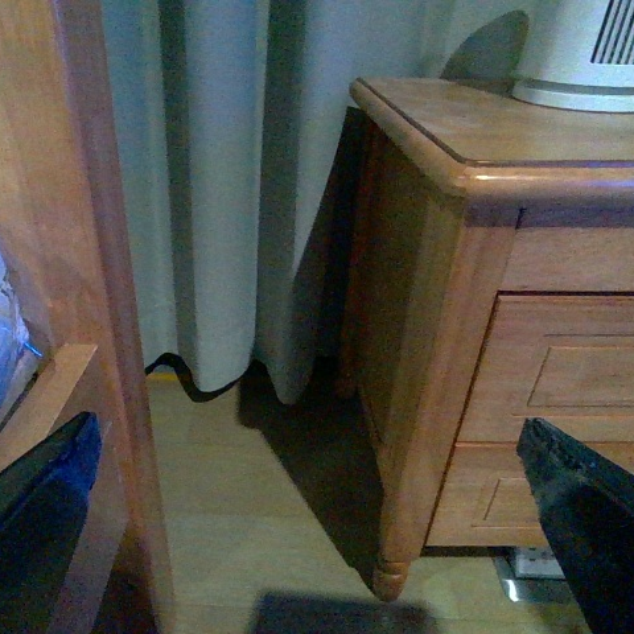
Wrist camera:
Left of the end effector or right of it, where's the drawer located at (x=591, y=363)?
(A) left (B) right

B

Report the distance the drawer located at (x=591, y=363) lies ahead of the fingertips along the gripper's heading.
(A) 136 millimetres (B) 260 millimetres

B

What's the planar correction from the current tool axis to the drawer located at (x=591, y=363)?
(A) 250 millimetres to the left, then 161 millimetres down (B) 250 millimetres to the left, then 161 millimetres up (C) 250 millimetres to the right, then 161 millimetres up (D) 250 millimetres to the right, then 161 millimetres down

D

